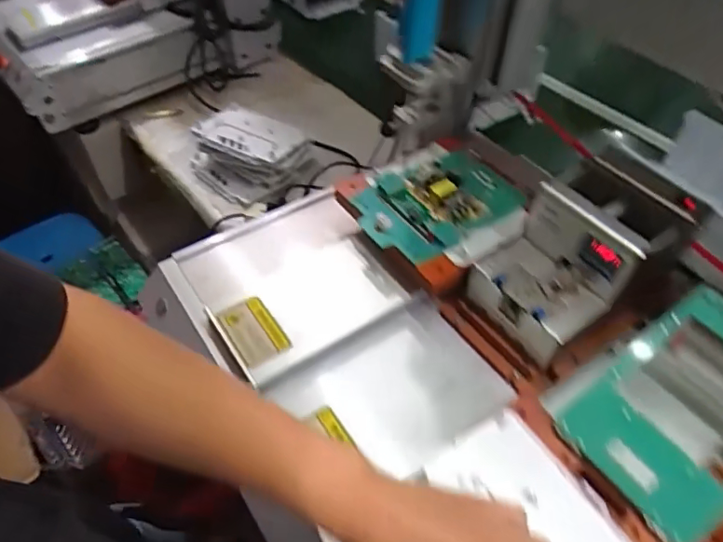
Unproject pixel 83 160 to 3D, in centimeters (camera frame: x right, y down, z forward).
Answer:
(-66.3, -26.3, 127.7)

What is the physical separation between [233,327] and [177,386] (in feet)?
0.790

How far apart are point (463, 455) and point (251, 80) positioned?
1.147 m

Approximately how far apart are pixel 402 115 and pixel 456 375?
0.292m

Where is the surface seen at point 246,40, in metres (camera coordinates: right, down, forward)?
(-0.254, -0.508, 1.182)

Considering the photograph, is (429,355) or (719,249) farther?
(719,249)

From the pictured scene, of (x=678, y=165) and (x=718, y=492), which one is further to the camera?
(x=678, y=165)

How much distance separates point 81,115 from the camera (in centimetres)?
103.9

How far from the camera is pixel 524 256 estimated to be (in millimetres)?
593

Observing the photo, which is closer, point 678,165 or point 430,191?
point 430,191

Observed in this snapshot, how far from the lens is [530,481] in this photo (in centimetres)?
42.4

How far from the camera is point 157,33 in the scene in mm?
1342

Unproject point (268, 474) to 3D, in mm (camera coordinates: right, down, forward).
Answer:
(-62, 136, 359)

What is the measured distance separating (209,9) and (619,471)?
112.5cm

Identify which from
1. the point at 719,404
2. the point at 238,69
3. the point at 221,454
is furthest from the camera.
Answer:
the point at 238,69

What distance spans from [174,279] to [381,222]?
26.4 cm

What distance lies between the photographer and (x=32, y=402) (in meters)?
0.355

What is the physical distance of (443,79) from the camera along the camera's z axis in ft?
1.765

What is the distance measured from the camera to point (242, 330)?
1.937 ft

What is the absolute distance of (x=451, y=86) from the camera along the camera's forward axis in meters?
0.542

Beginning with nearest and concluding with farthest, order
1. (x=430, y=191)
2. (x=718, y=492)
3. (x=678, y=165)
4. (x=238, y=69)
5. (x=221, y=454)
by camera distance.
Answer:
(x=221, y=454) < (x=718, y=492) < (x=430, y=191) < (x=678, y=165) < (x=238, y=69)

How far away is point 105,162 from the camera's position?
4.028ft

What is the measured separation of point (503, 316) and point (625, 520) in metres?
0.219
